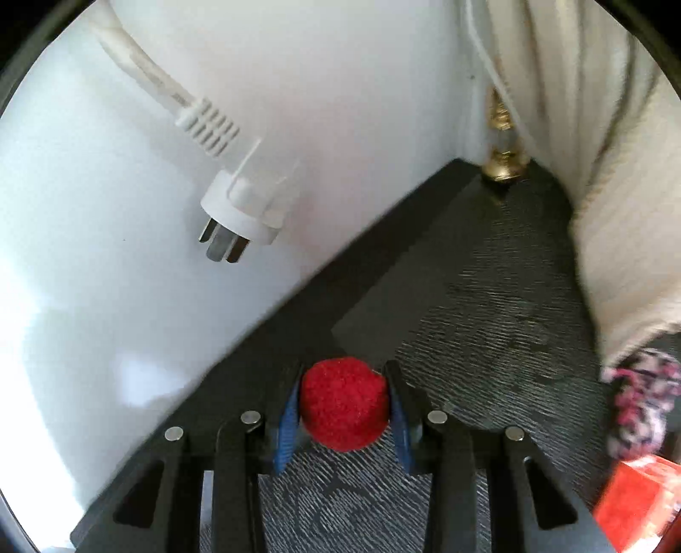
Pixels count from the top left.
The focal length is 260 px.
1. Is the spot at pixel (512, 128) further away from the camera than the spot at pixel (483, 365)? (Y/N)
Y
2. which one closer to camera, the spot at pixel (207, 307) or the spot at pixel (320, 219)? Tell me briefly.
The spot at pixel (207, 307), I think.
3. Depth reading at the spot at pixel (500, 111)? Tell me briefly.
Maybe 0.169 m.
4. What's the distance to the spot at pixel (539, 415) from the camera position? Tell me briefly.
0.100 m from the camera.
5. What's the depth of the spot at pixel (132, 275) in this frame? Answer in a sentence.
The depth is 0.082 m.
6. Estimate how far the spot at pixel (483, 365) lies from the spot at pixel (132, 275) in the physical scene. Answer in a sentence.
My estimate is 0.173 m.
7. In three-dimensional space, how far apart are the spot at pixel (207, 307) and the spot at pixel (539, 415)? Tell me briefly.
Just about 0.186 m.
